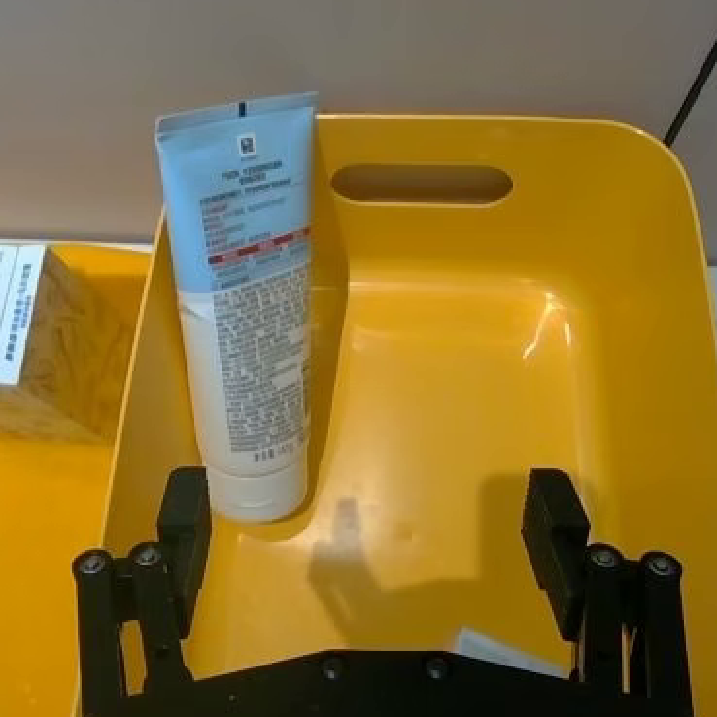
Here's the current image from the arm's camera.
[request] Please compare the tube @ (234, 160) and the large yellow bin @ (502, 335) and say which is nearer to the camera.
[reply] The tube.
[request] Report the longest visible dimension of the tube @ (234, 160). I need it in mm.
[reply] Approx. 172 millimeters.
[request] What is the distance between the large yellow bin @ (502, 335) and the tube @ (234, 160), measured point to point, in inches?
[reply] Approx. 7.1 inches.
